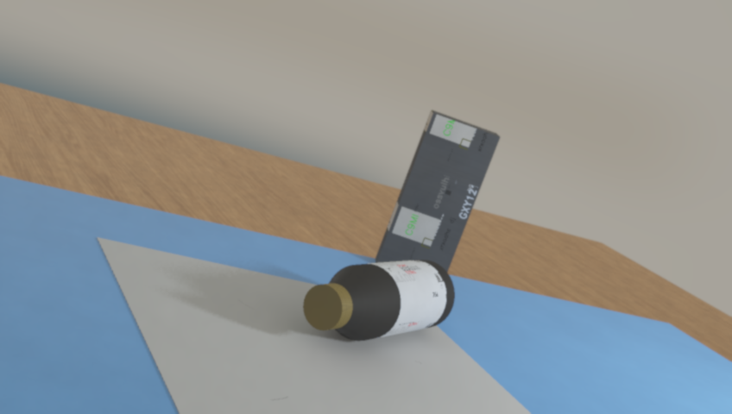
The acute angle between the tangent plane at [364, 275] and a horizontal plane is 25 deg.
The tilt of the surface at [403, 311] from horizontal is 82 deg.
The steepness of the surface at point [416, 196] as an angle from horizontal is 90 deg.
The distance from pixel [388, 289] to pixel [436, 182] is 0.249m.
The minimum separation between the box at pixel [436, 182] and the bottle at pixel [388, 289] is 0.133m.
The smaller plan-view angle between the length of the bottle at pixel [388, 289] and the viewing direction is 28 deg.
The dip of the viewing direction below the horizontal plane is 11 deg.
